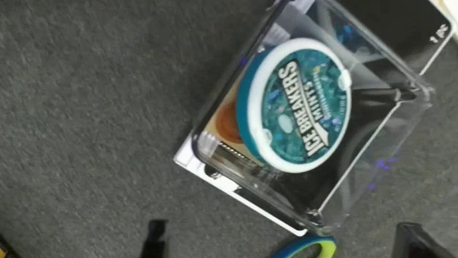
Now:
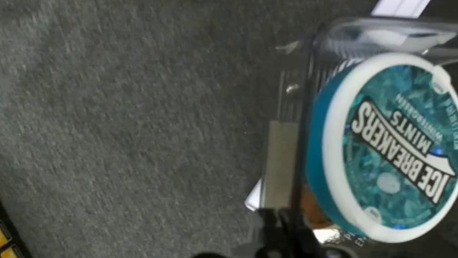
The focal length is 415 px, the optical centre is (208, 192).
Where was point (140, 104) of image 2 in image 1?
[95, 104]
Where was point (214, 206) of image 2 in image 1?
[166, 180]
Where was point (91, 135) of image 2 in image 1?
[54, 134]
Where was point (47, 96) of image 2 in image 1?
[9, 104]
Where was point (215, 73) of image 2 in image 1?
[157, 74]
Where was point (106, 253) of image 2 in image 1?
[78, 231]
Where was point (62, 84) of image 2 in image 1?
[22, 92]
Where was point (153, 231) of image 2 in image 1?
[116, 207]
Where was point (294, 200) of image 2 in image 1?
moved
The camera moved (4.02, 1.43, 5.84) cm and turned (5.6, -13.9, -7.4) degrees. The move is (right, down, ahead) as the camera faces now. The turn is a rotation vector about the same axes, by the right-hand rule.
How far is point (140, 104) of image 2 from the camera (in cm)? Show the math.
In image 1: (95, 104)
Lens distortion: small
With the camera's turn undone = (95, 104) rotated by (-5.6, 13.9, 7.4) degrees = (208, 141)
Parallax in x = 208 - 140 = 68 px
Pixels from centre = 208 - 208 = 0 px
Depth = (focal length · move right - pixels from centre · move ahead) / parallax = (415 · 4.02 - 0 · 5.84) / 68 = (1668.3 - 0) / 68 = 1668.3 / 68 = 24.5 cm
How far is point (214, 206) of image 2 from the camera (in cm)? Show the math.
In image 1: (166, 180)
Lens distortion: small
With the camera's turn undone = (166, 180) rotated by (-5.6, 13.9, 7.4) degrees = (266, 222)
Parallax in x = 266 - 214 = 52 px
Pixels from centre = 266 - 208 = 58 px
Depth = (focal length · move right - pixels from centre · move ahead) / parallax = (415 · 4.02 - 58 · 5.84) / 52 = (1668.3 - 338.72) / 52 = 1329.58 / 52 = 25.6 cm
